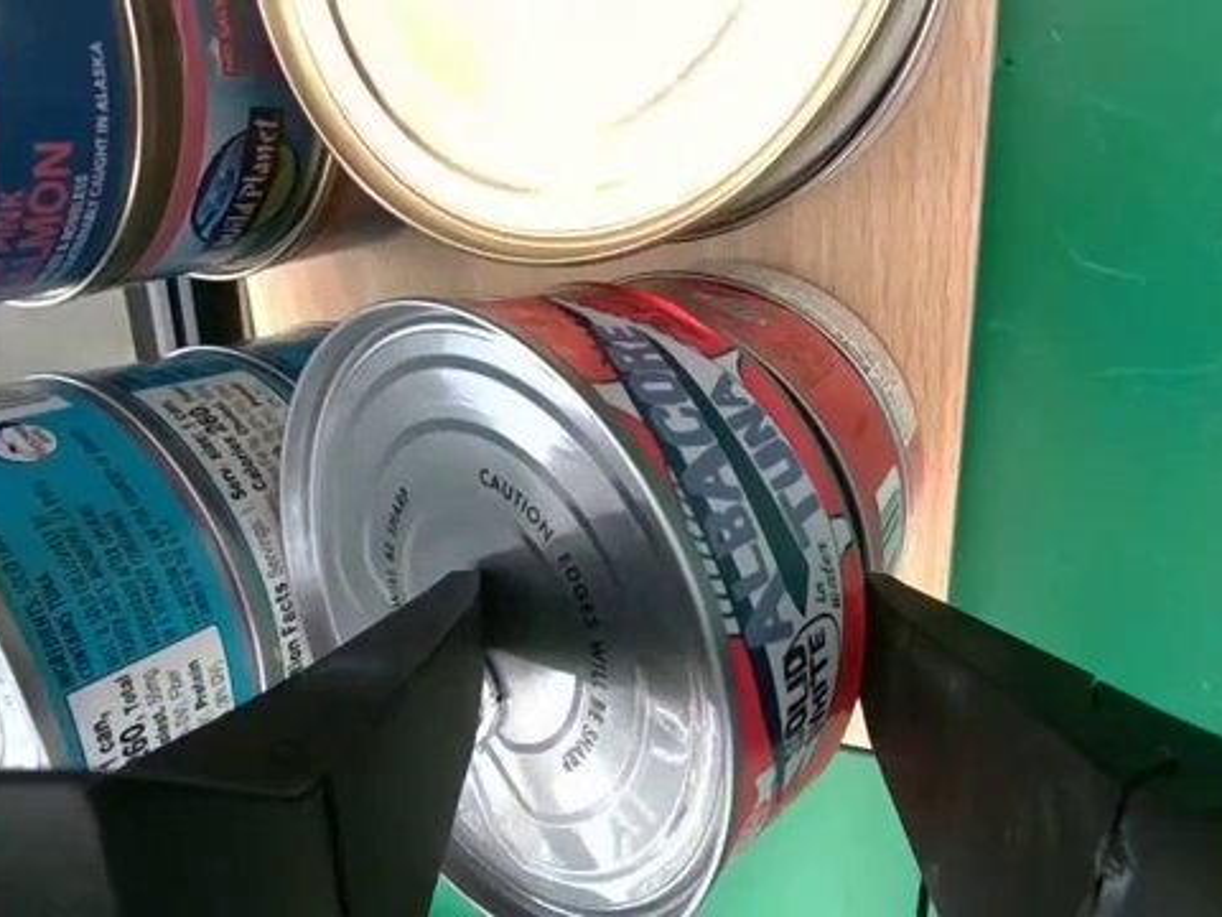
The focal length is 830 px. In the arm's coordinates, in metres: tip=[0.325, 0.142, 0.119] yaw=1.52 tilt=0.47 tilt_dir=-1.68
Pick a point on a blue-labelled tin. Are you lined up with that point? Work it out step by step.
Blue-labelled tin: at (62, 587)
Spot straight below the gripper: (679, 608)
Offset right in the picture ≈ -0.076 m
Offset up in the picture ≈ 0.002 m
Picture right, in the arm's axes = (cos(yaw), sin(yaw)) = (cos(1.52), sin(1.52)) = (0.051, 0.999)
Picture up, in the arm's axes = (-sin(yaw), cos(yaw)) = (-0.999, 0.051)
Move = offset right * picture right + offset up * picture up = -0.076 * (0.051, 0.999) + 0.002 * (-0.999, 0.051) = (-0.006, -0.076) m
New position = tip + move = (0.325, 0.142) + (-0.006, -0.076) = (0.319, 0.066) m
Length of the move = sqrt((-0.006)^2 + (-0.076)^2) = 0.076 m
Lined up (within 0.02 m)? 0.076 >= 0.02, so no
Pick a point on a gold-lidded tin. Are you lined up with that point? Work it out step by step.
Gold-lidded tin: at (574, 103)
Spot straight below the gripper: (679, 608)
Offset right in the picture ≈ -0.014 m
Offset up in the picture ≈ 0.062 m
Picture right, in the arm's axes = (cos(yaw), sin(yaw)) = (cos(1.52), sin(1.52)) = (0.051, 0.999)
Picture up, in the arm's axes = (-sin(yaw), cos(yaw)) = (-0.999, 0.051)
Move = offset right * picture right + offset up * picture up = -0.014 * (0.051, 0.999) + 0.062 * (-0.999, 0.051) = (-0.063, -0.011) m
New position = tip + move = (0.325, 0.142) + (-0.063, -0.011) = (0.262, 0.131) m
Length of the move = sqrt((-0.063)^2 + (-0.011)^2) = 0.064 m
Lined up (within 0.02 m)? 0.064 >= 0.02, so no
